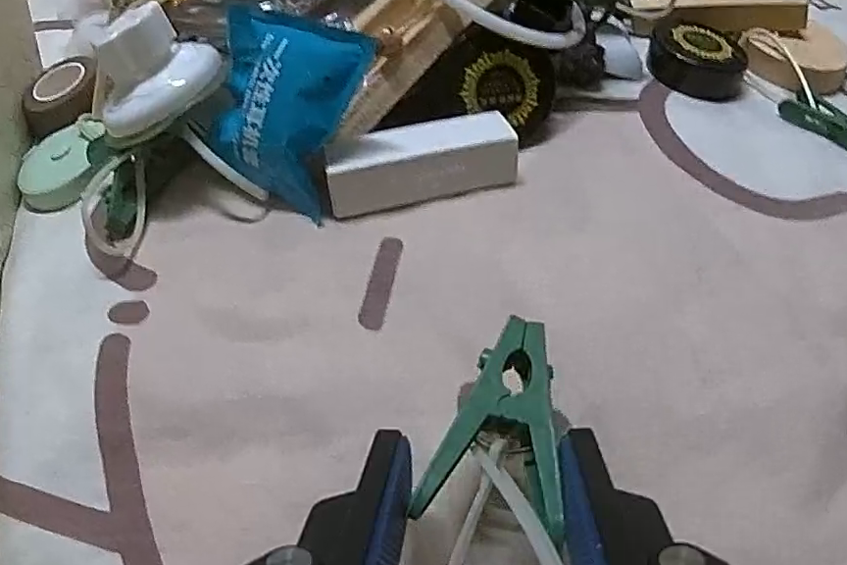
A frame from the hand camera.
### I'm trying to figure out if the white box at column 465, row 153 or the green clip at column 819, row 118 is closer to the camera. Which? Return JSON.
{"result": "white box"}

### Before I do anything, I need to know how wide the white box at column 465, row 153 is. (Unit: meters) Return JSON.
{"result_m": 0.025}

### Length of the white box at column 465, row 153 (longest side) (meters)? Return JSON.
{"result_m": 0.061}

